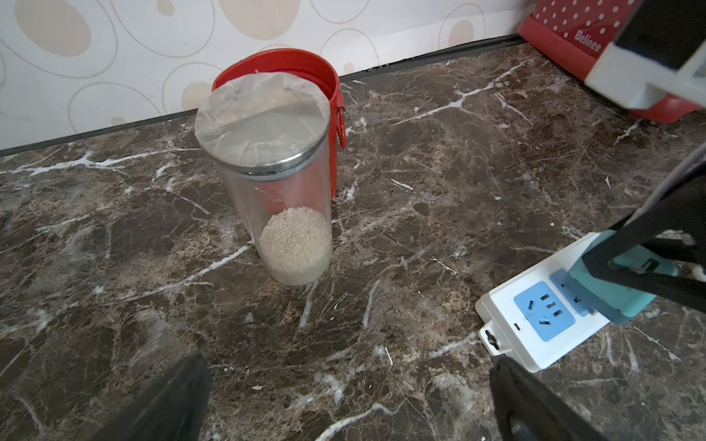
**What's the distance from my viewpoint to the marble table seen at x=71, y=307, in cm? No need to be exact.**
25 cm

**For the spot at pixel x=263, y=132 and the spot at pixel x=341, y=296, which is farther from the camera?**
the spot at pixel x=341, y=296

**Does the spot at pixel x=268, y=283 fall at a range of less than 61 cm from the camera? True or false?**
true

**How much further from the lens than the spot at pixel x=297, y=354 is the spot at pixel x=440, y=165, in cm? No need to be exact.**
11 cm

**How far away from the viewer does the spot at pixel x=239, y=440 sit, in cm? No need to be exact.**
21 cm

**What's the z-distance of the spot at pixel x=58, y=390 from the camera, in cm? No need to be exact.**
22 cm

